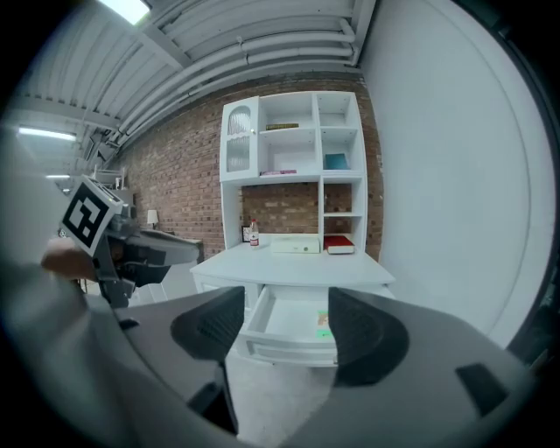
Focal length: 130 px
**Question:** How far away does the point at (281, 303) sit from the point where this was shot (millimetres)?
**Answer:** Roughly 562 millimetres.

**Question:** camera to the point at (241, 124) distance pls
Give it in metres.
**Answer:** That's 0.812 metres.

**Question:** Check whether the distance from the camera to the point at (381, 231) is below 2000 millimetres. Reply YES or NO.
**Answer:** YES.

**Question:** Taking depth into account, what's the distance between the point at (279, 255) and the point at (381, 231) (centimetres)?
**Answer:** I get 95.5 centimetres.

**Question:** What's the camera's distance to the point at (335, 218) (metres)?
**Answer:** The camera is 1.109 metres from the point at (335, 218).

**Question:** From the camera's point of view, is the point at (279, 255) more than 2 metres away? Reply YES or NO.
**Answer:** NO.

